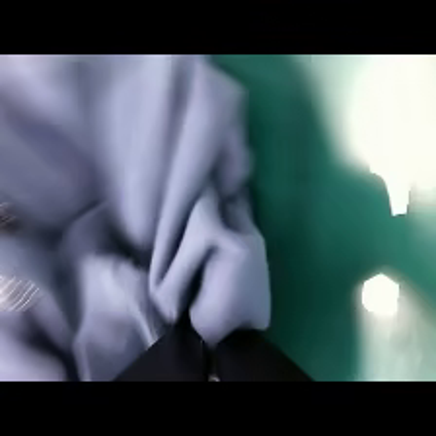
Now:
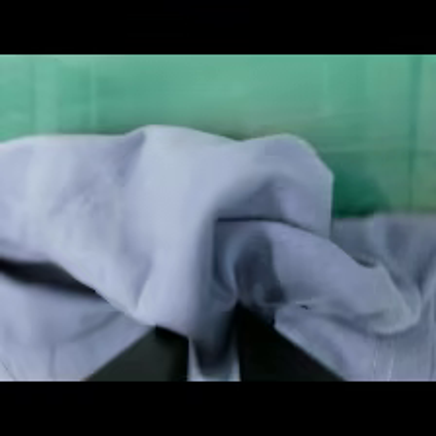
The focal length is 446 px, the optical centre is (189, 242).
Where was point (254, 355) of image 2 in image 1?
on the gripper
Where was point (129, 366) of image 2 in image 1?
on the gripper
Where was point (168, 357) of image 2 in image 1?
on the gripper
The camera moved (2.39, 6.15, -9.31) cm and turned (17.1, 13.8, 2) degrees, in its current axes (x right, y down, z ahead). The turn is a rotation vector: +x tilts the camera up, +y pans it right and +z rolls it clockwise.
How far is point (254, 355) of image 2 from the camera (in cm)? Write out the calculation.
In image 1: it moves with the camera, so can't triangulate
Estimated depth: about 12.0 cm
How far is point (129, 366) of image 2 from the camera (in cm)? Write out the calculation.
In image 1: it moves with the camera, so can't triangulate
Estimated depth: about 11.4 cm
